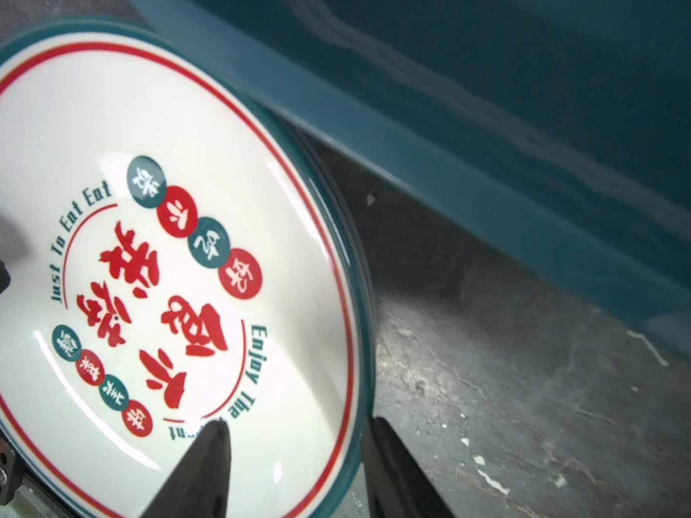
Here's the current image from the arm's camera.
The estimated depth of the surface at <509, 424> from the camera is 14.1 cm.
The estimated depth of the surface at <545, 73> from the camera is 10.6 cm.
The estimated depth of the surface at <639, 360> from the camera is 12.8 cm.
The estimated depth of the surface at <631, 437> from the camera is 13.5 cm.
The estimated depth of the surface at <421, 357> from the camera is 14.0 cm.
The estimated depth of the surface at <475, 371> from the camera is 13.8 cm.
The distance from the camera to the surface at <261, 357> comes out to 12.4 cm.
